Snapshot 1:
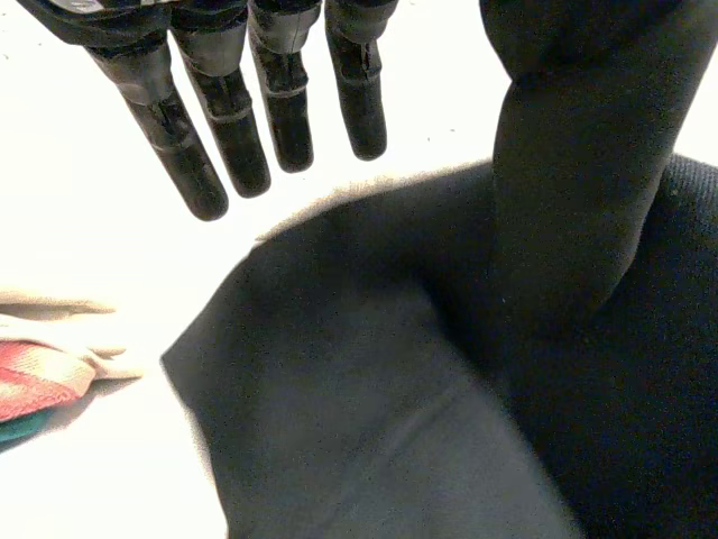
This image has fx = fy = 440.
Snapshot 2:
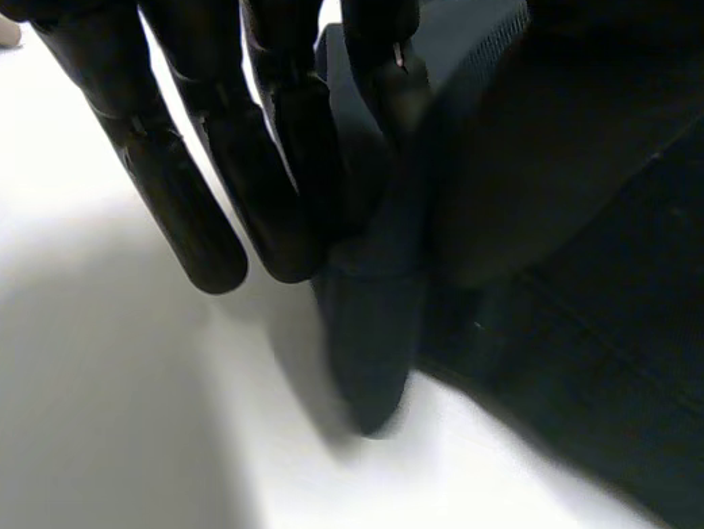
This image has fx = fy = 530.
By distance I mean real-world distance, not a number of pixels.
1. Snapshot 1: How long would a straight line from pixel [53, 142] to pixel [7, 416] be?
The straight-line distance between pixel [53, 142] and pixel [7, 416] is 0.398 m.
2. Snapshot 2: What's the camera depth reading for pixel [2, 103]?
The z-distance from the camera to pixel [2, 103] is 0.247 m.
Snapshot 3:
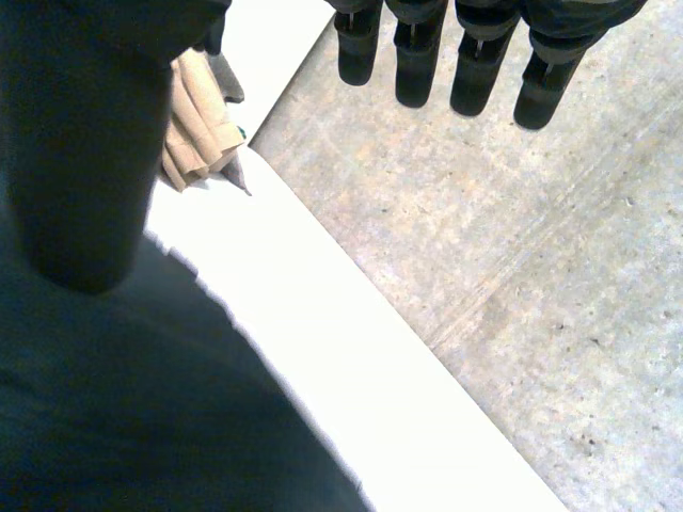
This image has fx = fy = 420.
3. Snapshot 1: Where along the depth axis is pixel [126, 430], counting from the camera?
The z-distance from the camera to pixel [126, 430] is 0.253 m.
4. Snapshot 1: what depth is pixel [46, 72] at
The depth of pixel [46, 72] is 0.471 m.
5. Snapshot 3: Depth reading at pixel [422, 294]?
Pixel [422, 294] sits 0.640 m from the camera.
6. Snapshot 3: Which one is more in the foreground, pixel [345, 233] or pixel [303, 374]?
Weighing pixel [345, 233] against pixel [303, 374] for camera distance, the nearer is pixel [303, 374].
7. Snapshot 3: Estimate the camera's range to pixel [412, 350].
Along the camera's viewing axis, pixel [412, 350] is 0.575 m out.
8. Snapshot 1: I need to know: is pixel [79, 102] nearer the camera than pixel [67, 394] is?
No
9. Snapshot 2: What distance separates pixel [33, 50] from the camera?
Pixel [33, 50] appears at a camera distance of 0.293 m.
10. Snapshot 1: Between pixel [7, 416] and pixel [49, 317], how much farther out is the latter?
Measured from the camera, pixel [49, 317] sits behind pixel [7, 416] by 0.039 m.
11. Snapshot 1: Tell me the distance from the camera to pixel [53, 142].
The distance from the camera to pixel [53, 142] is 0.497 m.
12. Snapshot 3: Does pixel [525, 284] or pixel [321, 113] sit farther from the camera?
Comparing how far pixel [525, 284] and pixel [321, 113] are from the camera, the farther is pixel [321, 113].
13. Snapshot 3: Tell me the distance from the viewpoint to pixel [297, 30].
The picture puts pixel [297, 30] at a depth of 0.813 m.
